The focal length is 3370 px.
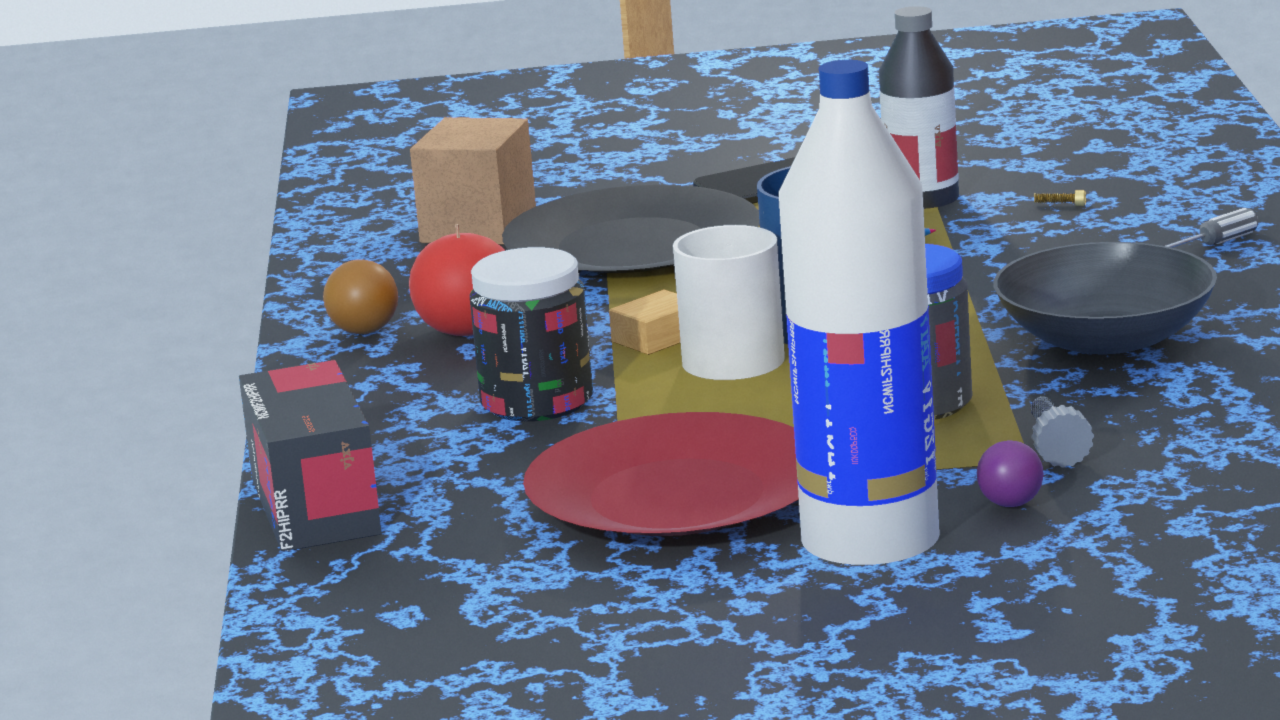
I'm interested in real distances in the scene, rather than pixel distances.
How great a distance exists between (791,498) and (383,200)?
0.804 meters

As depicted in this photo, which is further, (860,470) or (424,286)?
(424,286)

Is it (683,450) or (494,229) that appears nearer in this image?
(683,450)

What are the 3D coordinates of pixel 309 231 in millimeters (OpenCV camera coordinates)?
(-275, -107, 2810)

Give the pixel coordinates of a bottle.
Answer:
(921, 105)

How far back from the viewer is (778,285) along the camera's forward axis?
2425 millimetres

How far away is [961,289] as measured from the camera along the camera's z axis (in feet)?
7.551

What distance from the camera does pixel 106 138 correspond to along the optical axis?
6299 mm

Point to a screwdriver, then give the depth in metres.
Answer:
(1224,228), 2.602 metres

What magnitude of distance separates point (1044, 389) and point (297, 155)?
0.902 m

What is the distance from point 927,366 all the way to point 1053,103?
939 mm

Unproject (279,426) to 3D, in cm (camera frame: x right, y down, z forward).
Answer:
(-23.4, 4.3, 219.3)

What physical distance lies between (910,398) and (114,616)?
7.871 ft

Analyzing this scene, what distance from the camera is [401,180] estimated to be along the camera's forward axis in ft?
9.581

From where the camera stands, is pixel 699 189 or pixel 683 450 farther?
pixel 699 189

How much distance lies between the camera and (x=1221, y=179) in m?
2.753

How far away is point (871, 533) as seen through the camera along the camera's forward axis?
210.3 cm

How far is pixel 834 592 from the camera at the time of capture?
2077mm

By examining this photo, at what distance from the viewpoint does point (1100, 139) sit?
2.876 m
